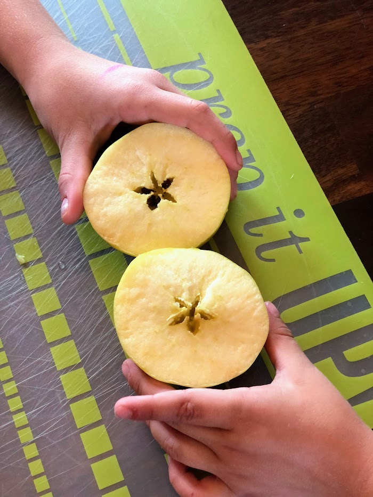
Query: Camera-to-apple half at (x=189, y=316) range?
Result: roughly 32.2 centimeters
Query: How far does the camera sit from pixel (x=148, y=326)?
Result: roughly 32.4 centimeters
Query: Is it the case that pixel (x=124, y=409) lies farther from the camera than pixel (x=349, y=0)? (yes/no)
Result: no
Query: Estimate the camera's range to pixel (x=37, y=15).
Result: roughly 38.4 centimeters
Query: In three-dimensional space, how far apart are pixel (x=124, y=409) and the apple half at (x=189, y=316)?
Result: roughly 5.1 centimeters
